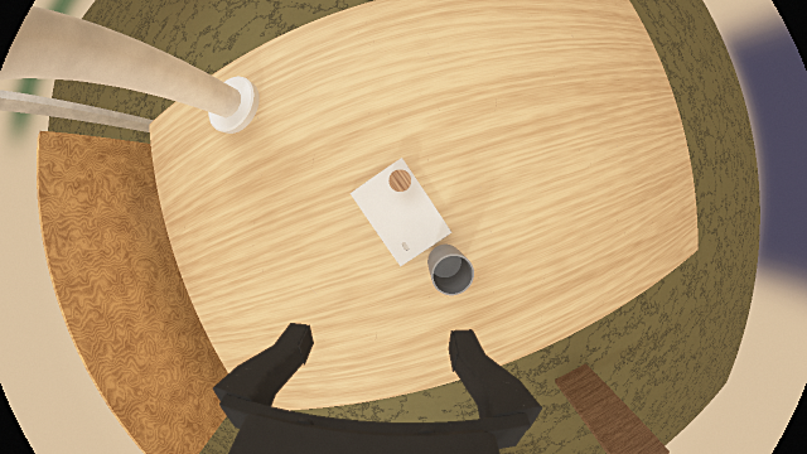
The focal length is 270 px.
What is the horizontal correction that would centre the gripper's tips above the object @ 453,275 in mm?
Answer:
71
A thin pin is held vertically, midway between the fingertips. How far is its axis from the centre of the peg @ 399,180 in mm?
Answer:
79
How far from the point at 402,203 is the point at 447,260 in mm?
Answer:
96
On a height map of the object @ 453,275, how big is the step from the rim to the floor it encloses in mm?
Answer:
60
